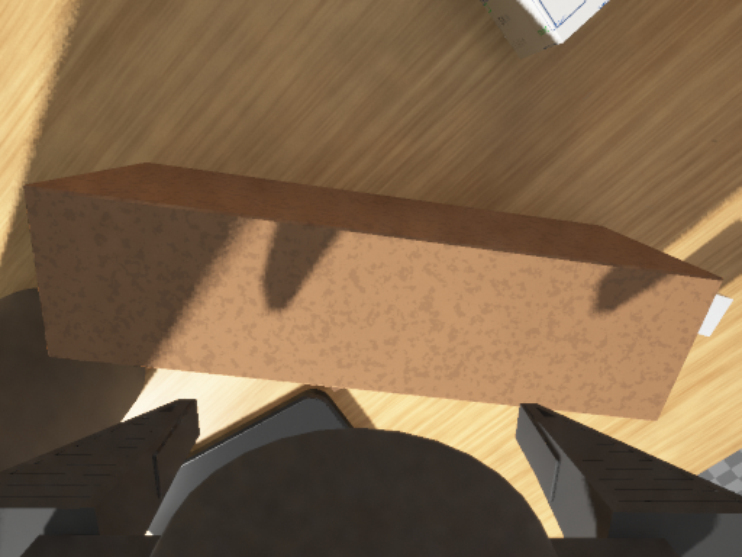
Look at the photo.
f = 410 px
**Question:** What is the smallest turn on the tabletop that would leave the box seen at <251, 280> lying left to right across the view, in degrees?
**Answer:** 8

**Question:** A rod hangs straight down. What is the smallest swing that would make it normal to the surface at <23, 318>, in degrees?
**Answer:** 88

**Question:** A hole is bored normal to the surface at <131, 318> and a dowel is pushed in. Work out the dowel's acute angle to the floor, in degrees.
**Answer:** 90

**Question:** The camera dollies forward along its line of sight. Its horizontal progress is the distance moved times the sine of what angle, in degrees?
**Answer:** 21

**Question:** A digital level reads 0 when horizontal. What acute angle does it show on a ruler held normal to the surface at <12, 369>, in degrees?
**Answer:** 2

